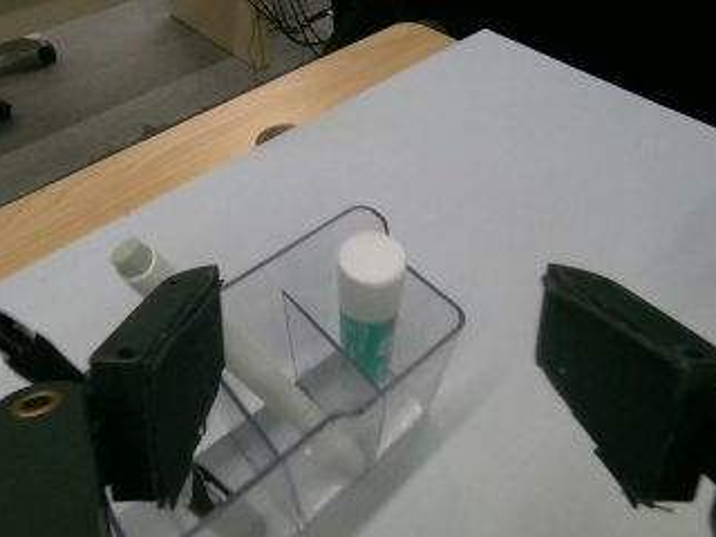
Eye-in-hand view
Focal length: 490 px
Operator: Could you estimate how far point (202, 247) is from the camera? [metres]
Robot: ~0.309 m
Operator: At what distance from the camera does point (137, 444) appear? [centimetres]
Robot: ~6.6 cm
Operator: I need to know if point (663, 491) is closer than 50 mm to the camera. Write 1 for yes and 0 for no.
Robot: 0
